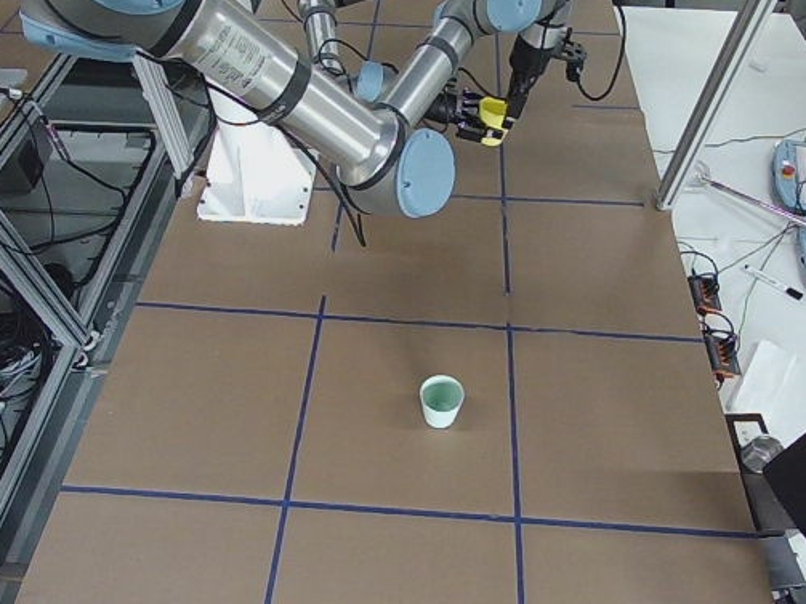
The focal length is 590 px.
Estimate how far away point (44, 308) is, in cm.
192.1
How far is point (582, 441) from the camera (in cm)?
109.0
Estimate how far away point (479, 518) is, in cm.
101.0
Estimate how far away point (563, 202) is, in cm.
145.8
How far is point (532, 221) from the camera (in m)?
1.422
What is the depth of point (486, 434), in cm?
109.8
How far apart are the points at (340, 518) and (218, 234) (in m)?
0.748
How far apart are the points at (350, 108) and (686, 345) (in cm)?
86.1
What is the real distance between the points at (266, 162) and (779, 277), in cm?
126.6
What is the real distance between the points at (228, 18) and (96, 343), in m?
1.877
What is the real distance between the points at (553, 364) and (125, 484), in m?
0.831
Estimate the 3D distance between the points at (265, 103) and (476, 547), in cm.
74.1
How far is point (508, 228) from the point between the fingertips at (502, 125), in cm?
23.2
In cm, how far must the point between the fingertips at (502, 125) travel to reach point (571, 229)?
29.5
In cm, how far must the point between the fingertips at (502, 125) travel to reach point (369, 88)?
30.3
